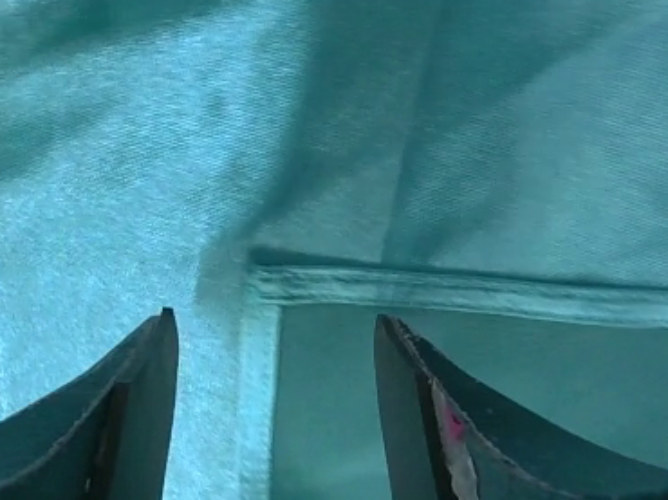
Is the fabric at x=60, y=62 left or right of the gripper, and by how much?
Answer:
Approximately 4.3 cm left.
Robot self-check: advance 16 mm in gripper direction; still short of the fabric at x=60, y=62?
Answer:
yes
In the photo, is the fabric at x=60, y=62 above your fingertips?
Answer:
Yes.
